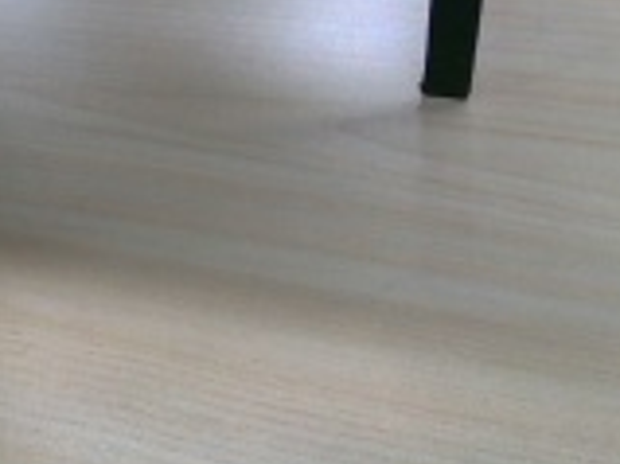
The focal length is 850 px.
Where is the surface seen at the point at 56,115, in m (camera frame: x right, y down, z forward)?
(-0.092, -0.042, 0.297)

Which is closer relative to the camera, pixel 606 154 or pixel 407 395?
pixel 407 395

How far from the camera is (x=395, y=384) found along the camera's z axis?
0.213m

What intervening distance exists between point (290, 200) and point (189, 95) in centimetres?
7.2

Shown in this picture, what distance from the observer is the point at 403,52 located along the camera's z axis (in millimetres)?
339

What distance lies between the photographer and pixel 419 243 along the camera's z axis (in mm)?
254

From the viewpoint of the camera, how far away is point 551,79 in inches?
12.87

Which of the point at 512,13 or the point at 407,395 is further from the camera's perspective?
the point at 512,13

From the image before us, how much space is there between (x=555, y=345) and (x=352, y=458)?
0.209ft

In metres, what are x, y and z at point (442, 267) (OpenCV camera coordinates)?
(0.036, 0.009, 0.246)

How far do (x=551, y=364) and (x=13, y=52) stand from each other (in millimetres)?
236

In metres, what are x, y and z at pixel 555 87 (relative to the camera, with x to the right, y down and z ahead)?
(0.089, -0.054, 0.322)

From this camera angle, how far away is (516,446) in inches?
7.96

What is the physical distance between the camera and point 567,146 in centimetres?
29.5

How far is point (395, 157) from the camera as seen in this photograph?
0.286 meters

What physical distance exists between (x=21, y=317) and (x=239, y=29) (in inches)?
6.89

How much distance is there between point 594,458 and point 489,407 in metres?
0.024

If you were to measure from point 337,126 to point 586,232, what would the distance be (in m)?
0.088

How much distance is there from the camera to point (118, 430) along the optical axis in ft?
0.649

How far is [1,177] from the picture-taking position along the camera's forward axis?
0.269 m

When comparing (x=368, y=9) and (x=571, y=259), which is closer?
(x=571, y=259)
